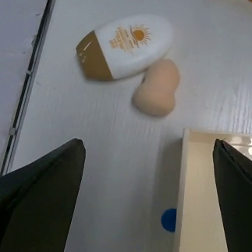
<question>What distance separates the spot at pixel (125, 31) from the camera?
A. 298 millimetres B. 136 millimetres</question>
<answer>A.</answer>
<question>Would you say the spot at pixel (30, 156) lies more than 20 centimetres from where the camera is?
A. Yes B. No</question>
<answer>A.</answer>
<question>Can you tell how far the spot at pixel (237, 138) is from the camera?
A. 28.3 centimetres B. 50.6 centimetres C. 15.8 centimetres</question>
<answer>A.</answer>
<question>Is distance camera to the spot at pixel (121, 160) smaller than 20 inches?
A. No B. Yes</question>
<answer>B.</answer>
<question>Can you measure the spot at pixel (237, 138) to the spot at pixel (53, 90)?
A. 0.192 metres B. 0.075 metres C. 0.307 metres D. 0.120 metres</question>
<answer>A.</answer>
